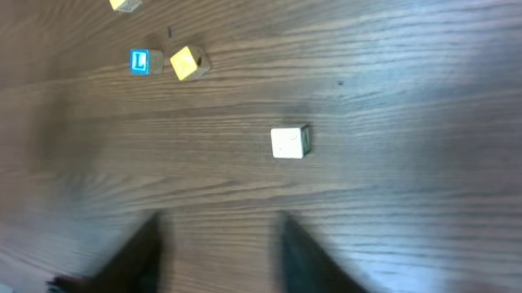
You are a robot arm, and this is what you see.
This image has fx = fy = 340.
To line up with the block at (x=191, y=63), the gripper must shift left.
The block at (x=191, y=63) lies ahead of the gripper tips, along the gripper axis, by 30.6 cm.
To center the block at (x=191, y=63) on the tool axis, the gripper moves 3.5 cm left and 5.2 cm down.
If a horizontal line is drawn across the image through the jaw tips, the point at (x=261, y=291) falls below it.
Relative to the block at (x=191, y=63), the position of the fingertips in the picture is lower.
